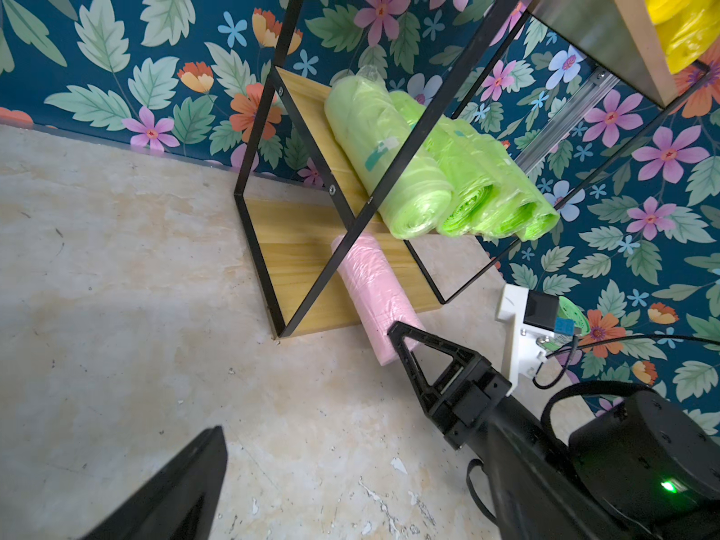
What distance separates the spot at (514, 119) from the camera?
Around 63.0 cm
Tell me the distance from the viewpoint to the spot at (699, 145).
Around 51.7 cm
Which is at less depth: the spot at (151, 479) or the spot at (442, 405)?
The spot at (151, 479)
Tell me how far it is between the spot at (514, 119) and the spot at (442, 405).
Around 61.6 cm
Please tell me the depth of the spot at (152, 21) as seen from the camera.
Around 33.3 cm
How far away does the spot at (6, 238) sit from the point where this was shot?
Around 26.2 cm
Work out how far the spot at (175, 291) is from the camera's viewpoint.
Around 30.5 cm
